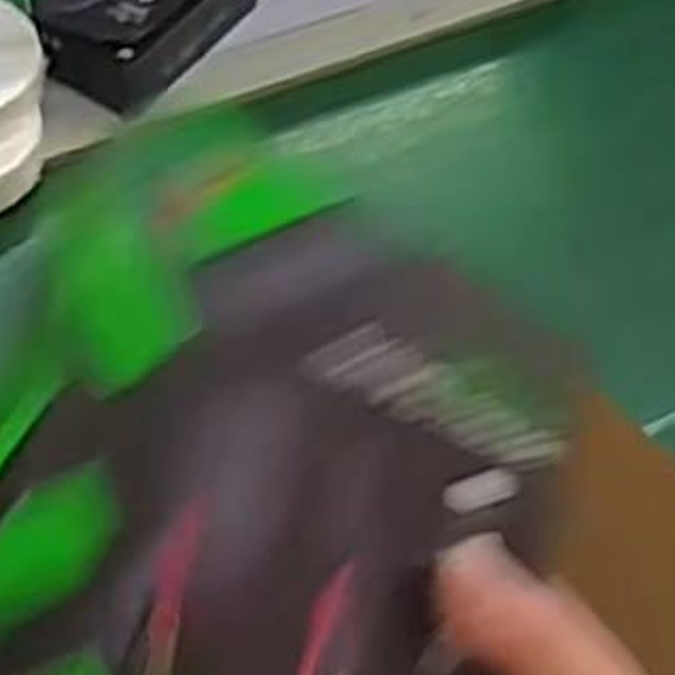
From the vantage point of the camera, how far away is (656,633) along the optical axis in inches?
25.38

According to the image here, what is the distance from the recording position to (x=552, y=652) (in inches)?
13.60

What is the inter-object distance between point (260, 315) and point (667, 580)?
360 millimetres

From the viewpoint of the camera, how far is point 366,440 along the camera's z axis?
34.7 cm

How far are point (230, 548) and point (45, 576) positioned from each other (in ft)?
0.16

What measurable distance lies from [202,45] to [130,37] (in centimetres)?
8.0

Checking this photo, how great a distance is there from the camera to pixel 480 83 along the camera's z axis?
1.06 m

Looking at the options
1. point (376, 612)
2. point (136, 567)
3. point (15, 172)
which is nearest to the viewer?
point (136, 567)

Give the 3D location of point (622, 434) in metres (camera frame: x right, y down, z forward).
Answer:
(0.135, 0.047, 0.621)

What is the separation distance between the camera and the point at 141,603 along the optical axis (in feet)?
0.97

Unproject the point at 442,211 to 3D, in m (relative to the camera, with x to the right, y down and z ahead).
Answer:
(0.081, -0.097, 1.020)

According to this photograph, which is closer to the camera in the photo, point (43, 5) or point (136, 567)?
point (136, 567)

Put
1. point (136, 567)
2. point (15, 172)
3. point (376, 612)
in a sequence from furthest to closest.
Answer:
point (15, 172)
point (376, 612)
point (136, 567)

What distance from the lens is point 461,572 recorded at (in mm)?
345

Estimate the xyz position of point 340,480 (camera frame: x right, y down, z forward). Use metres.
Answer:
(0.001, 0.038, 0.340)

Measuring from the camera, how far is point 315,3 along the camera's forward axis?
1141mm

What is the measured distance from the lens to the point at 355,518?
1.112 ft

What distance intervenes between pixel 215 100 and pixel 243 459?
0.74 meters

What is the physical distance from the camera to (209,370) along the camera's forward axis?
0.34 meters

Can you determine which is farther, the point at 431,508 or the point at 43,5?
the point at 43,5

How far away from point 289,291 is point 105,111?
692 millimetres

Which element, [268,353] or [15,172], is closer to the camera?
[268,353]

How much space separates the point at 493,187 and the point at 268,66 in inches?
8.23
